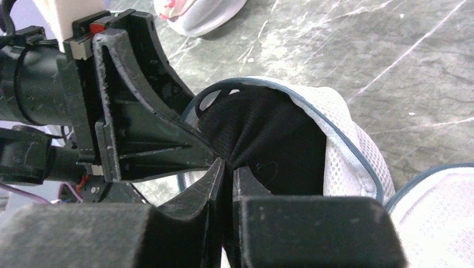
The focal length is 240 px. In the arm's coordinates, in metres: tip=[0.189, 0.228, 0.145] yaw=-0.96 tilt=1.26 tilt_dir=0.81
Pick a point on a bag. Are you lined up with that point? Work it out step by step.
Bag: pixel (431, 206)
Spot straight below the gripper: (302, 185)
Offset right in the picture ≈ 0.103 m
Offset up in the picture ≈ -0.025 m
Picture right, in the arm's axes = (cos(yaw), sin(yaw)) = (cos(-0.96), sin(-0.96)) = (0.574, -0.819)
Picture up, in the arm's axes = (-sin(yaw), cos(yaw)) = (0.819, 0.574)
Move = offset right * picture right + offset up * picture up = 0.103 * (0.574, -0.819) + (-0.025) * (0.819, 0.574) = (0.039, -0.099) m
Goal = tip + move = (0.189, 0.228) + (0.039, -0.099) = (0.228, 0.129) m
Length of the move = sqrt(0.039^2 + (-0.099)^2) = 0.106 m
Lined up (within 0.02 m)? 0.106 >= 0.02, so no
